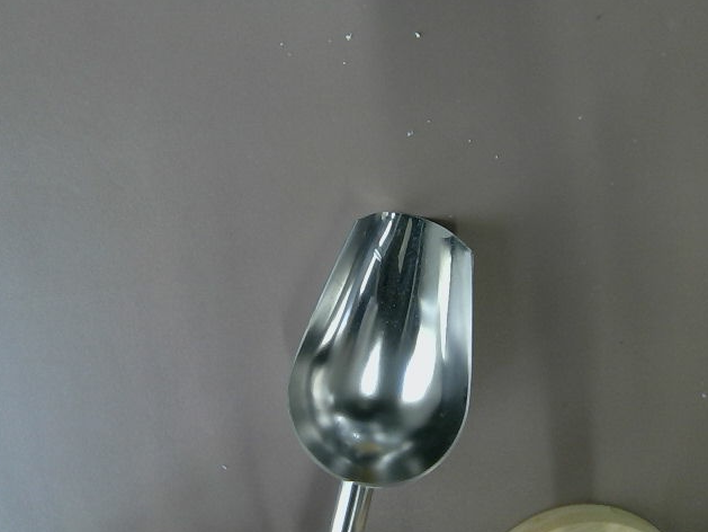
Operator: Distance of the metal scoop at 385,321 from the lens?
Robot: 11.3 in.
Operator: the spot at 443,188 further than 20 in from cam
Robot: Nope.
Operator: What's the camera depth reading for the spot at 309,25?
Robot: 11.6 in.
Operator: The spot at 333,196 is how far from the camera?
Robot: 12.0 in.
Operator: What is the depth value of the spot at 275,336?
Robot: 12.2 in.
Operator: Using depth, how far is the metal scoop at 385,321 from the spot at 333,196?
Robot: 3.1 in.
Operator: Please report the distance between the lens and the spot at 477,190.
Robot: 12.1 in.
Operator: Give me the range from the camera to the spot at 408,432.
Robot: 11.1 in.
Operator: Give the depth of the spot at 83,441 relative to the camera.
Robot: 12.1 in.
